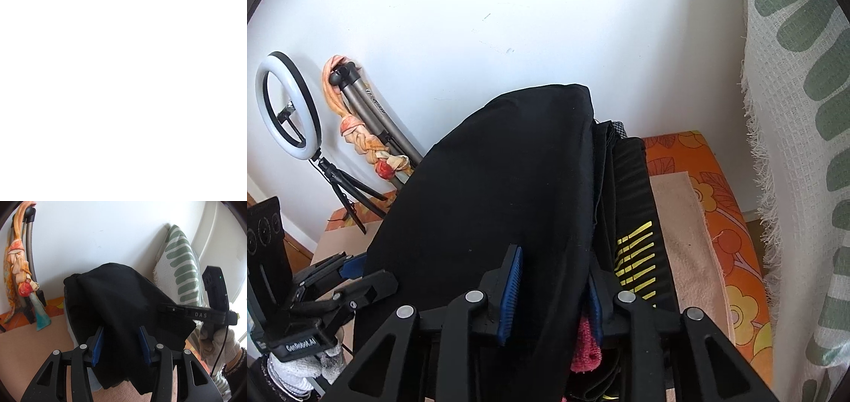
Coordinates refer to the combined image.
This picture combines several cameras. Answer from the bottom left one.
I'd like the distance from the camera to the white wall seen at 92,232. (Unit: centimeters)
approximately 18.8 cm
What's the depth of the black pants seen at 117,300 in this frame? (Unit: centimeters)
approximately 16.0 cm
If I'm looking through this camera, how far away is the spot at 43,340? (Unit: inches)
approximately 6.5 in
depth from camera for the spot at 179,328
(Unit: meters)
approximately 0.151 m
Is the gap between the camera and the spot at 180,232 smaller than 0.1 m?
no
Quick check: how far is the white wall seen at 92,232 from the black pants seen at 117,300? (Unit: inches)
approximately 7.7 in
